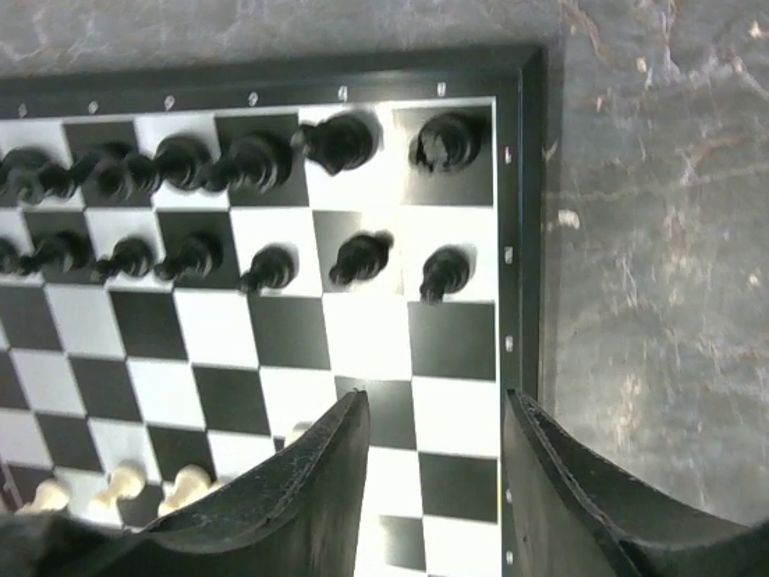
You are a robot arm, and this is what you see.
If the board seen at x=165, y=375 were nudged toward the picture's centre line, which way would it travel, right or left? Answer: right
Which of the image's two halves, right or left, should you print if you want the part of the board seen at x=165, y=375 in the print? Answer: left
In a selfie-style mirrored version of this photo, is the white pawn seen at x=127, y=477 on the left side? Answer: no
